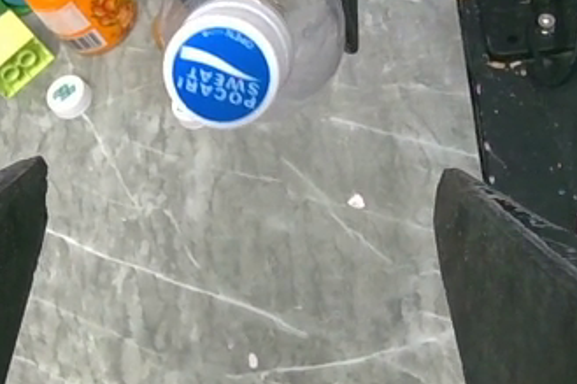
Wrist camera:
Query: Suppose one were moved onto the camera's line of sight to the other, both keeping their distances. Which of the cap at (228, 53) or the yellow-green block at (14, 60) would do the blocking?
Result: The cap.
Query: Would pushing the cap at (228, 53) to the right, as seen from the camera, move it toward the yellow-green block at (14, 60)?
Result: No.
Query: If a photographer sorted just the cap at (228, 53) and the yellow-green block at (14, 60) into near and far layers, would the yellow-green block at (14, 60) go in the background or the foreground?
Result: The background.
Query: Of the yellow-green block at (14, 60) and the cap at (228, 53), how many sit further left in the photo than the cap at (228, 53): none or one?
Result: One.
